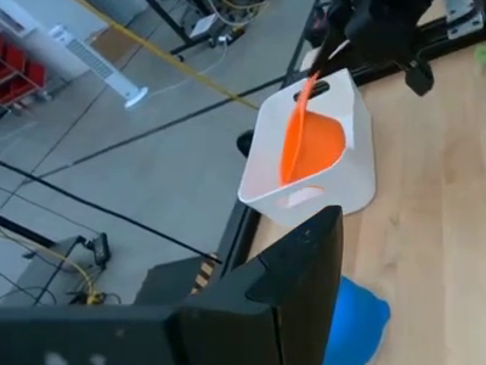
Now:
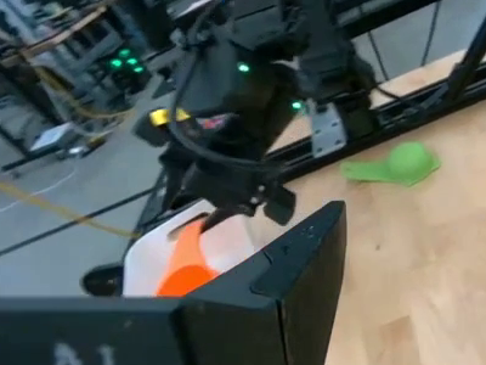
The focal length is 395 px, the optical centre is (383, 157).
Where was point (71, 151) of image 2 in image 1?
[219, 39]
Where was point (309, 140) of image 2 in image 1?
[443, 21]
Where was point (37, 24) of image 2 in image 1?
out of view
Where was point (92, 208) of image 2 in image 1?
[238, 91]
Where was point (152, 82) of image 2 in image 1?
out of view
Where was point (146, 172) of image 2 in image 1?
[280, 60]
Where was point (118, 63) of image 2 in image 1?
out of view
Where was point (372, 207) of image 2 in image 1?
out of view
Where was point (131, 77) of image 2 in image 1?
out of view
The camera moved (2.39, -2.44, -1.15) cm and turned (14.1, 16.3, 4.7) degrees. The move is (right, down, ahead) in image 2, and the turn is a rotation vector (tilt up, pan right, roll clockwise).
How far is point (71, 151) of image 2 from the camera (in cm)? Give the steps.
Match in image 1: (219, 39)
Lens distortion: too large to triangulate
Estimated depth ≈ 342.5 cm
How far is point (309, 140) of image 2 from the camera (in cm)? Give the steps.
Match in image 1: (443, 21)
Lens distortion: small
With the camera's turn undone = (443, 21) rotated by (-14.1, -16.3, -4.7) degrees = (322, 124)
Shift in y = 124 − 140 = -16 px
Pixels from centre = 124 − 157 = -33 px
Depth = (focal length × move down − pixels from centre × move ahead) ÷ shift = (395 × (-2.44) − (-33) × (-1.15)) ÷ (-16) = (-963.8 − 37.95) ÷ (-16) = -1001.75 ÷ (-16) = 62.6 cm
